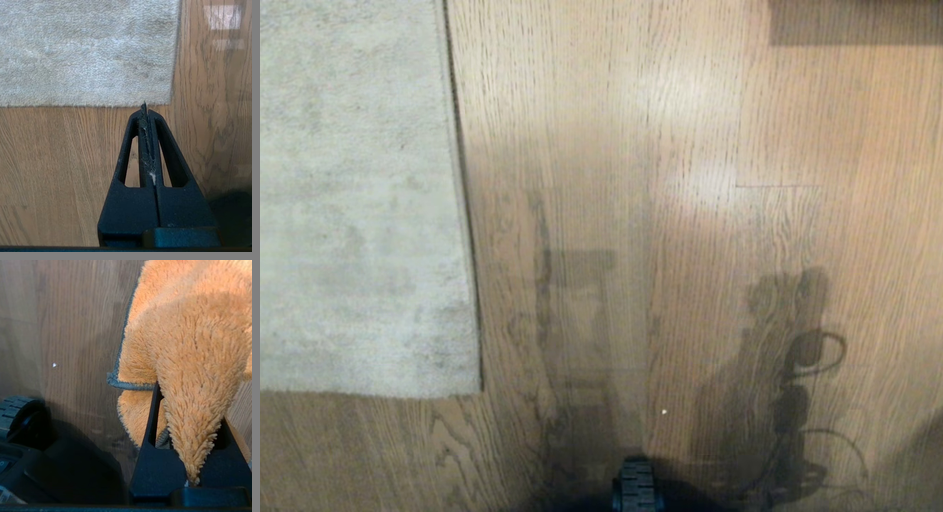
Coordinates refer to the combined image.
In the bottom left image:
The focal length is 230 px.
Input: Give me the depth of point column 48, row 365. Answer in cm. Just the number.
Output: 52.5
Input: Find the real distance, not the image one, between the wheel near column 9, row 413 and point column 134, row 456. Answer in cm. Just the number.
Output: 29.1
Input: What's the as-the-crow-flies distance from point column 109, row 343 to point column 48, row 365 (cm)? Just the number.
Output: 15.1
